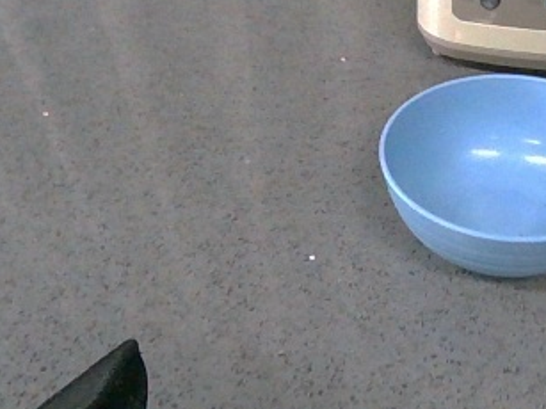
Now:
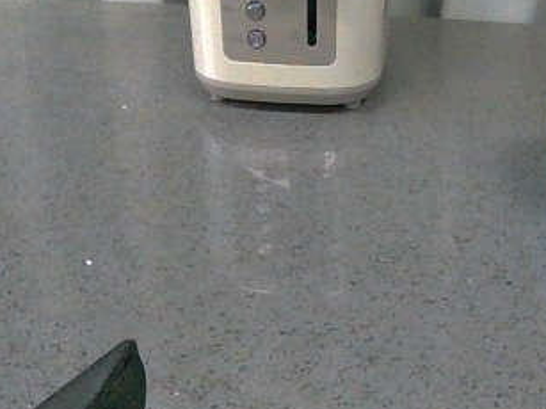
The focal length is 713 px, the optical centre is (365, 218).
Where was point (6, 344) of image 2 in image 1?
[238, 348]
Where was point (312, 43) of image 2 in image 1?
out of view
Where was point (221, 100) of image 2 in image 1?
[442, 56]
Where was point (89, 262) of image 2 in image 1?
[311, 257]
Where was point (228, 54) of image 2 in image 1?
[457, 13]
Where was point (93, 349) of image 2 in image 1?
[318, 366]
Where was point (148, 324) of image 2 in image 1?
[370, 342]
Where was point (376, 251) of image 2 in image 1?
out of view
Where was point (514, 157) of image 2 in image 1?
out of view
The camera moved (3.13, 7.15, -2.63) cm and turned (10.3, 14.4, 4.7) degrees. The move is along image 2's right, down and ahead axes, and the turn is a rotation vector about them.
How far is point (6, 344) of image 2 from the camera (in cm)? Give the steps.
Match in image 1: (238, 348)
Lens distortion: small
With the camera's turn undone = (238, 348) rotated by (-10.3, -14.4, -4.7) degrees = (46, 524)
Shift in y = 524 - 344 = 180 px
Pixels from centre = 524 - 218 = 306 px
Depth = (focal length × move down - pixels from centre × move ahead) / shift = (713 × 7.15 - 306 × (-2.63)) / 180 = (5097.95 - (-804.78)) / 180 = 5902.73 / 180 = 32.8 cm
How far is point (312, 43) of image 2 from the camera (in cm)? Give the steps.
Match in image 1: out of view, so can't triangulate
Depth by eye ≈ 51.8 cm
